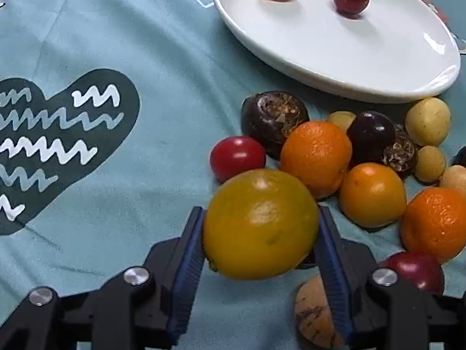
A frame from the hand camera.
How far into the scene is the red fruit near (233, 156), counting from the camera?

Around 182 millimeters.

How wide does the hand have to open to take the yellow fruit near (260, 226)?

Around 38 millimeters.

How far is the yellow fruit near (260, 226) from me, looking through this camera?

Around 97 millimeters.

